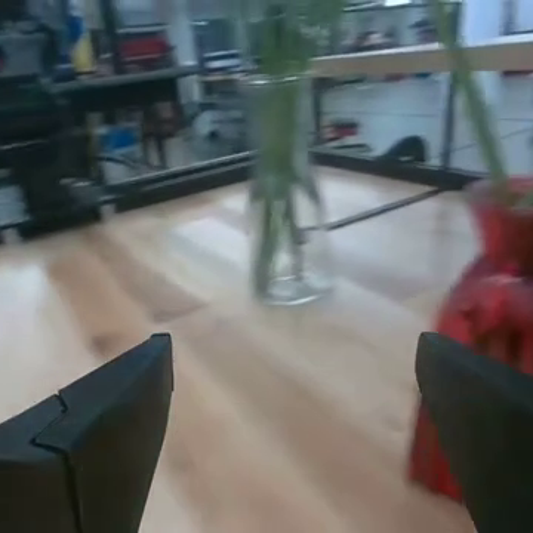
Operator: How far is the red vase seen at (517, 341) laterally from where the fingertips are?
Robot: Right by 72 mm
Operator: How far off is the red vase seen at (517, 341) from whoever took this picture?
Robot: Approximately 147 mm
